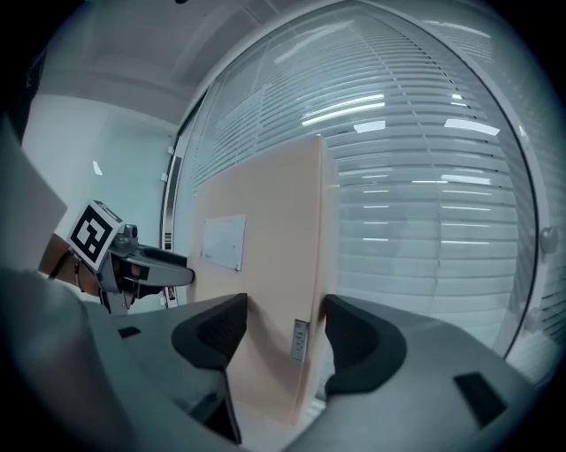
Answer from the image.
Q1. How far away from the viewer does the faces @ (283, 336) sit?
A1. Around 0.080 m

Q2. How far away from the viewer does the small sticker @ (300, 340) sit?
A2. Around 0.073 m

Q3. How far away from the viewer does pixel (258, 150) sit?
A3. Around 0.272 m

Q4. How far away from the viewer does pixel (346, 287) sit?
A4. Around 0.156 m

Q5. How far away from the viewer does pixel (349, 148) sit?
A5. Around 0.164 m

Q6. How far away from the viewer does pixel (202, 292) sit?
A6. Around 0.130 m

